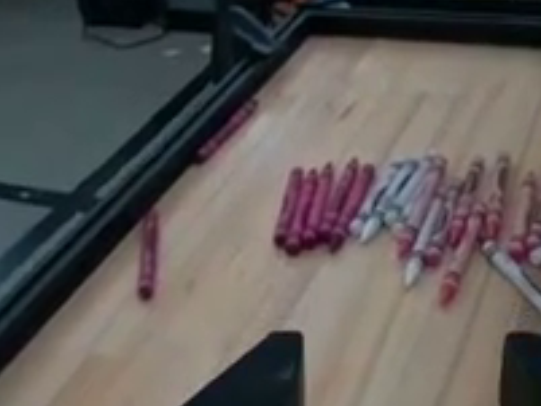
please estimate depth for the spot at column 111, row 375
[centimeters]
45.1
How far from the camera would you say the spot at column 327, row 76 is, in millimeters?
709
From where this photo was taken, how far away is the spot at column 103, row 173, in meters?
2.314
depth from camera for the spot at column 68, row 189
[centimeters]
227.0
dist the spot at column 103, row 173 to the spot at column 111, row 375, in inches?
74.9
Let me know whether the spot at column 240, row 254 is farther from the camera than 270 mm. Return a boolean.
True
